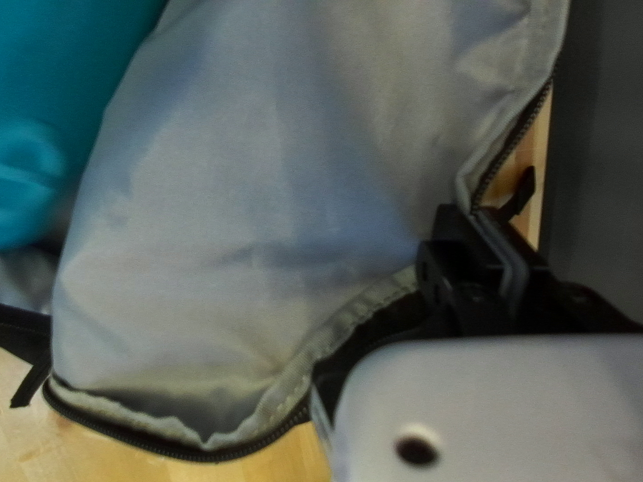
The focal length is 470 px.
the point at column 555, row 451 → the point at column 93, row 376 length (mm): 143
the point at column 262, row 320 range from camera (mm): 158
3D distance between the point at column 582, row 308 and the point at column 262, row 320 (mm): 92
the point at column 93, row 376 vs the point at column 555, row 451 farther: point at column 93, row 376
the point at column 582, row 308 distance from lens (mm): 115
the point at column 458, row 411 z distance from camera (mm): 71
closer to viewer the point at column 619, row 142 vs the point at column 7, row 403: point at column 7, row 403
Euclidean distance the point at column 7, row 403 to the point at column 619, row 142 (mm): 522
